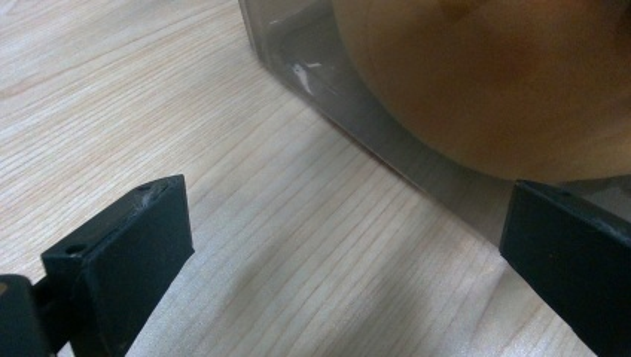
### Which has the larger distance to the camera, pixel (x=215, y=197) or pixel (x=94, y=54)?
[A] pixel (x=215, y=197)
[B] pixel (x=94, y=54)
[B] pixel (x=94, y=54)

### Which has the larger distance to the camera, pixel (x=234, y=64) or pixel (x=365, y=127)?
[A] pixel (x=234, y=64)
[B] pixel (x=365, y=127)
[A] pixel (x=234, y=64)

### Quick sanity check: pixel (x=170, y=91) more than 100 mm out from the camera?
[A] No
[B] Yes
[B] Yes

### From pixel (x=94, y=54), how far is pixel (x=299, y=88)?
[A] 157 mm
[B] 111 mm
[B] 111 mm

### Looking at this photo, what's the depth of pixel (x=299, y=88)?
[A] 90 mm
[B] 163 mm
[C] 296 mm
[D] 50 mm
[B] 163 mm

